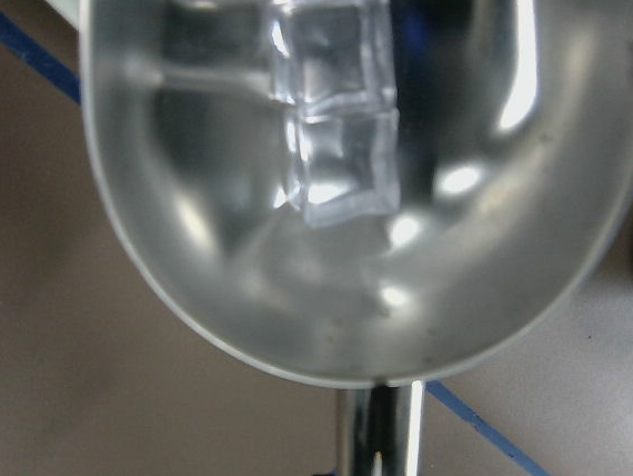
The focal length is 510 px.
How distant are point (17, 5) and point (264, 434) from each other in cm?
26.3

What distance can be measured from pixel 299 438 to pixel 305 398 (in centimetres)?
3.0

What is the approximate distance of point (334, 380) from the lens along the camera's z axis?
0.159m

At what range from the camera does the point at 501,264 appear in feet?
0.657

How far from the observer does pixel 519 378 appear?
1.210 feet

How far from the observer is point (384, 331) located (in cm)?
17.9

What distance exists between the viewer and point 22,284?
0.833ft

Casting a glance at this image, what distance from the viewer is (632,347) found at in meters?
0.392

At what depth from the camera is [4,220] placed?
9.51 inches

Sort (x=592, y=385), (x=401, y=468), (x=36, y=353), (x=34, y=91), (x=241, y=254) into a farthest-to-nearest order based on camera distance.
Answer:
(x=592, y=385) > (x=36, y=353) > (x=34, y=91) > (x=241, y=254) > (x=401, y=468)

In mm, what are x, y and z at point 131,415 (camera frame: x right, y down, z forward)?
(-105, 100, 295)

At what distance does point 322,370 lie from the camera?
165 millimetres

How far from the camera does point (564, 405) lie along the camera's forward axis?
0.392 m

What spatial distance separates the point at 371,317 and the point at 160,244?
0.277 ft

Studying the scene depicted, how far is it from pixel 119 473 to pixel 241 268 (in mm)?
186

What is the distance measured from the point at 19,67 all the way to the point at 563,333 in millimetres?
366

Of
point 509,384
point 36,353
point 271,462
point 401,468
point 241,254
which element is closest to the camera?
point 401,468

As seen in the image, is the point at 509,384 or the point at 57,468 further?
the point at 509,384

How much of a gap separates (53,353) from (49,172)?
9.6cm

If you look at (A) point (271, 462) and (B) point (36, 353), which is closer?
(B) point (36, 353)

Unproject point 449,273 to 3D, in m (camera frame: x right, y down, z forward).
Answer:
(0.051, 0.013, 0.196)

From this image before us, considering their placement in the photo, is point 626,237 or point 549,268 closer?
point 549,268

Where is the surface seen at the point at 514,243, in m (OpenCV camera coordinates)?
(0.079, 0.002, 0.204)
